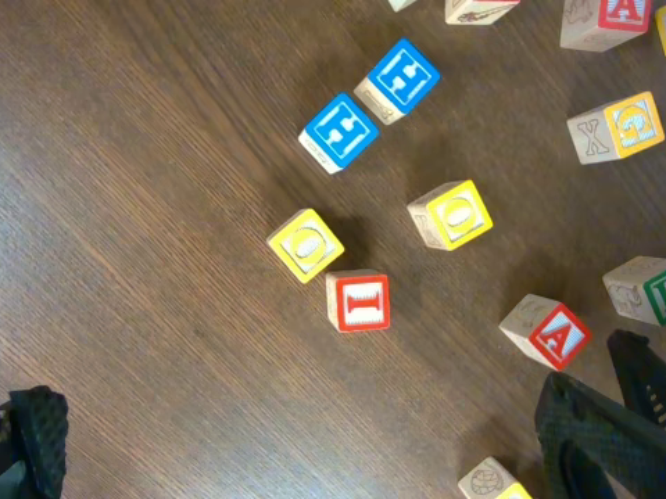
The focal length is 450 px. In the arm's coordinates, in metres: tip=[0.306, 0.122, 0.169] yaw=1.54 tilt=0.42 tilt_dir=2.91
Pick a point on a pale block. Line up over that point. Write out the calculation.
Pale block: at (650, 284)
Going straight down, the gripper lands at: (259, 291)
Offset right in the picture ≈ 0.231 m
Offset up in the picture ≈ 0.008 m
Picture right, in the arm's axes = (cos(yaw), sin(yaw)) = (cos(1.54), sin(1.54)) = (0.031, 1.000)
Picture up, in the arm's axes = (-sin(yaw), cos(yaw)) = (-1.000, 0.031)
Move = offset right × picture right + offset up × picture up = 0.231 × (0.031, 1.000) + 0.008 × (-1.000, 0.031) = (-0.001, 0.231) m
New position = tip + move = (0.306, 0.122) + (-0.001, 0.231) = (0.305, 0.353) m
Distance to move = √((-0.001)² + 0.231²) = 0.231 m
Lined up to begin with (within 0.02 m)? 0.231 ≥ 0.02, so no
